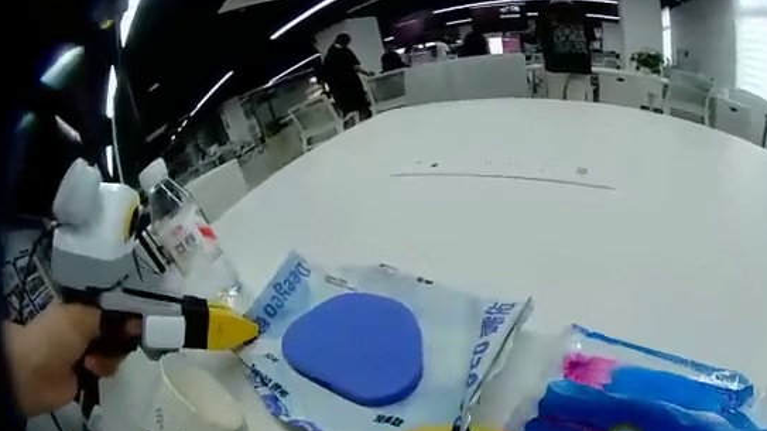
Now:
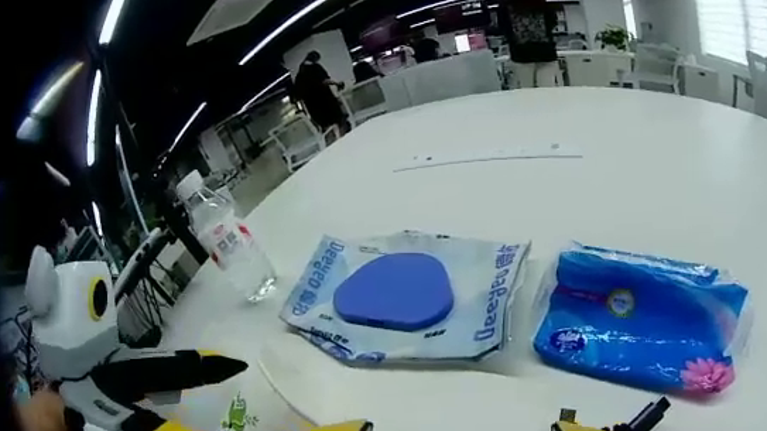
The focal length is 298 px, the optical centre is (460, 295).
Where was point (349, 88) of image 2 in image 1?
[375, 76]
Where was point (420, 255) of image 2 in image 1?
[392, 301]
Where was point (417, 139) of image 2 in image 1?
[426, 140]
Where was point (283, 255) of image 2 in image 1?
[252, 261]
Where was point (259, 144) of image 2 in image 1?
[279, 121]
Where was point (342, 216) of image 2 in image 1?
[323, 224]
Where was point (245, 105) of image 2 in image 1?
[272, 79]
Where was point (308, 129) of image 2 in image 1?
[328, 112]
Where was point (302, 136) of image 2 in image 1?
[322, 119]
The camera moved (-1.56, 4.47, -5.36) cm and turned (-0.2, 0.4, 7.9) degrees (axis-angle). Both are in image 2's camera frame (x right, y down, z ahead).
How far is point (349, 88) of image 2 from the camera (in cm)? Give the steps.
Match in image 1: (375, 76)
Lens distortion: too large to triangulate
Depth ≈ 220.6 cm
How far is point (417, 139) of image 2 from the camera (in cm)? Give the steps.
Match in image 1: (426, 140)
Lens distortion: too large to triangulate
Depth ≈ 54.8 cm
